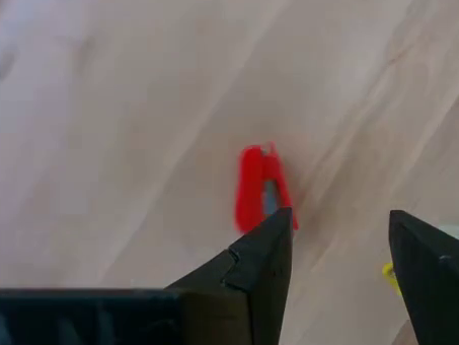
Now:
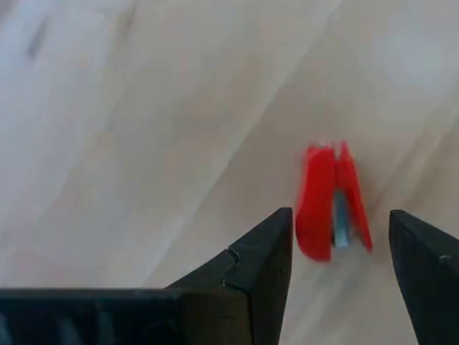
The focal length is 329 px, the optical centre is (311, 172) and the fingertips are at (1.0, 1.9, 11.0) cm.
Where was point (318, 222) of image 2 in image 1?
[253, 209]
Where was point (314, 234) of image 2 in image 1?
[250, 220]
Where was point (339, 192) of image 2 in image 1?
[268, 183]
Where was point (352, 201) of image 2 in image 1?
[279, 191]
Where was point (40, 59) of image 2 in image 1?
[7, 81]
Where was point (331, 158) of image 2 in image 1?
[260, 155]
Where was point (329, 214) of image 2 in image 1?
[261, 202]
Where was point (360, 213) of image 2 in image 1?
[286, 201]
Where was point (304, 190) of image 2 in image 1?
[240, 183]
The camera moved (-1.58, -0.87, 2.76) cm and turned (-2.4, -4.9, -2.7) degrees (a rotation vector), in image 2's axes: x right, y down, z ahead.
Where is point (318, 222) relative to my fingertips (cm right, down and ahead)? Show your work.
Match in image 1: (253, 209)
Lens distortion: small
With the camera's turn undone = (253, 209) rotated by (2.4, 4.9, 2.7) degrees = (280, 193)
Parallax in x = 280 - 318 = -38 px
Pixels from centre = 280 - 311 = -31 px
Depth = (focal length · move right - pixels from centre · move ahead) / parallax = (329 · (-1.58) - (-31) · 2.76) / (-38) = (-519.82 - (-85.56)) / (-38) = -434.26 / (-38) = 11.4 cm
Right of the camera = (x - centre x) · depth / focal length = (318 - 311) · 11.4 / 329 = 0.2 cm
Down from the camera = (y - centre y) · depth / focal length = (222 - 172) · 11.4 / 329 = 1.7 cm
Offset = (right, down, depth) - fingertips = (0.2, 1.7, 11.4) - (1.0, 1.9, 11.0) = (-0.8, -0.2, 0.4) cm
Would the fingertips close on that exact spot? yes
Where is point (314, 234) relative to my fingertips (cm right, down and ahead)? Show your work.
Match in image 1: (250, 220)
Lens distortion: small
With the camera's turn undone = (250, 220) rotated by (2.4, 4.9, 2.7) degrees = (277, 203)
Parallax in x = 277 - 314 = -37 px
Pixels from centre = 277 - 311 = -34 px
Depth = (focal length · move right - pixels from centre · move ahead) / parallax = (329 · (-1.58) - (-34) · 2.76) / (-37) = (-519.82 - (-93.84)) / (-37) = -425.98 / (-37) = 11.5 cm
Right of the camera = (x - centre x) · depth / focal length = (314 - 311) · 11.5 / 329 = 0.1 cm
Down from the camera = (y - centre y) · depth / focal length = (234 - 172) · 11.5 / 329 = 2.2 cm
Offset = (right, down, depth) - fingertips = (0.1, 2.2, 11.5) - (1.0, 1.9, 11.0) = (-0.9, 0.3, 0.5) cm
Would the fingertips close on that exact spot? yes
